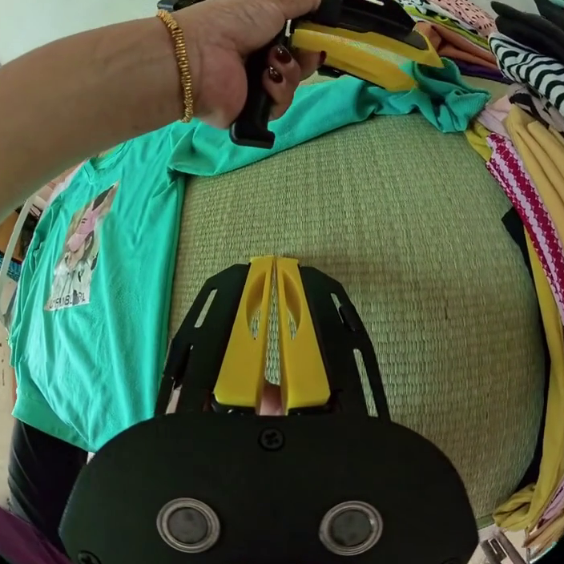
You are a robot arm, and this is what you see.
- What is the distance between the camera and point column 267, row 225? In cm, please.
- 18.7 cm.
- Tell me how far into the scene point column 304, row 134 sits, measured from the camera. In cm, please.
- 19.7 cm.
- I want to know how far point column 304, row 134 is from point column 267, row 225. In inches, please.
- 4.2 in.
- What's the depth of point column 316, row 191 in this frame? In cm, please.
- 18.3 cm.
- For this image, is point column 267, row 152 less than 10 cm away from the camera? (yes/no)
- No.
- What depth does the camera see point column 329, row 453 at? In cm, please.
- 4.4 cm.
